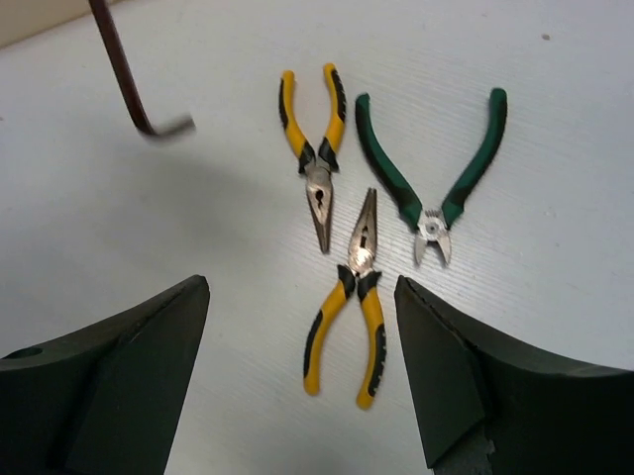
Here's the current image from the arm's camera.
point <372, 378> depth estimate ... 26.7 cm.
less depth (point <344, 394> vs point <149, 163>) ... Point <344, 394>.
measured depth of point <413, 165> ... 31.4 cm.
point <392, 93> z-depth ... 33.3 cm.
